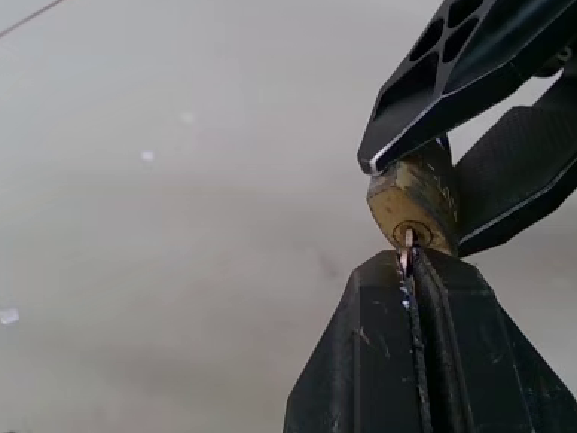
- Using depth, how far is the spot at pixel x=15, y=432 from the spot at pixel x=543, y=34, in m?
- Around 0.154 metres
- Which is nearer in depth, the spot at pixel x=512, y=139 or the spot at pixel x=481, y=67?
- The spot at pixel x=481, y=67
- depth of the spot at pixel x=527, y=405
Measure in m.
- Around 0.059 metres
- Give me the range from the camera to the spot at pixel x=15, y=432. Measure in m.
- Around 0.154 metres
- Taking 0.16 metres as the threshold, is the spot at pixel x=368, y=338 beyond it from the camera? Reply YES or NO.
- NO
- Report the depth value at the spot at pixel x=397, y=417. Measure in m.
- Around 0.059 metres
